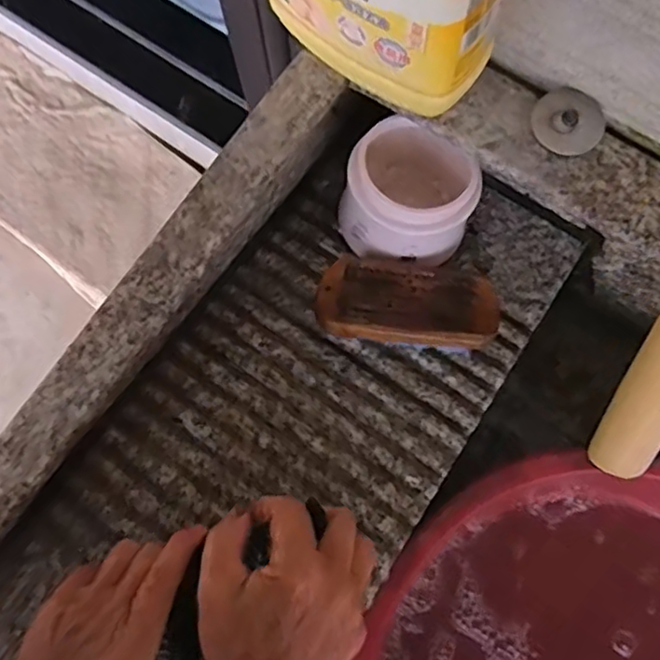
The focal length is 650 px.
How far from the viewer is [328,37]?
40.3 cm

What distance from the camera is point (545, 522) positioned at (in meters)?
0.533

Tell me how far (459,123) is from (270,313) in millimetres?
193

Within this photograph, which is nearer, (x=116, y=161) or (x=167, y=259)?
(x=167, y=259)

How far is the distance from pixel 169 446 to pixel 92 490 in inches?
2.24

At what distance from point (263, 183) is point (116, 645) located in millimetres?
288

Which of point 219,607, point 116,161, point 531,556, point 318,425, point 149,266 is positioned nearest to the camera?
point 219,607

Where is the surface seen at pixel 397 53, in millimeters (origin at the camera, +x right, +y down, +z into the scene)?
(39, -158, 373)

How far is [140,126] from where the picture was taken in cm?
115.7

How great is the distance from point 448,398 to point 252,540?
7.41 inches

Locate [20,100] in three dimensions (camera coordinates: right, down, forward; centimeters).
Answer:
(-56.1, -41.7, 118.5)

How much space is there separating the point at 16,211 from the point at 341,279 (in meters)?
0.876

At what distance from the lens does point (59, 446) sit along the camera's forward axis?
0.395 metres

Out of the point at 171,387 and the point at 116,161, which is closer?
the point at 171,387

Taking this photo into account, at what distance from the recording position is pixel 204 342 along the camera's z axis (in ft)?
1.601

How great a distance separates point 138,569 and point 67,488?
10.7 cm

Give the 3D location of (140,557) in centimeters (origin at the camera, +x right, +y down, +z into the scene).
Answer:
(-10.7, 12.8, 36.7)

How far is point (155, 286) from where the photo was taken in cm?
41.6

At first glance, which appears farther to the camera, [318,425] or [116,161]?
[116,161]

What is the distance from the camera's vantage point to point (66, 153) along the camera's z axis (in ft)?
3.810

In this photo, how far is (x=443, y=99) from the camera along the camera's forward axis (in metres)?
0.408

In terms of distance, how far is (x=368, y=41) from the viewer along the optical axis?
0.379 metres

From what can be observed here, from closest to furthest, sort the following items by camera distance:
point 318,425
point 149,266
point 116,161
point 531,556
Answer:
1. point 149,266
2. point 318,425
3. point 531,556
4. point 116,161
